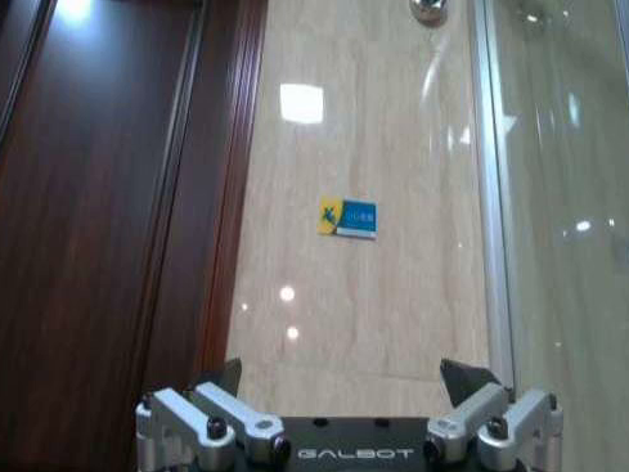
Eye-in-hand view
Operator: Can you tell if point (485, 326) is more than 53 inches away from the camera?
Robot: no
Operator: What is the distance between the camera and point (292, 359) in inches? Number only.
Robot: 30.1
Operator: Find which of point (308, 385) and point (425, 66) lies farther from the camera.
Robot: point (425, 66)
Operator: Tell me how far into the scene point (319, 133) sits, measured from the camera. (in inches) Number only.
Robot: 36.0
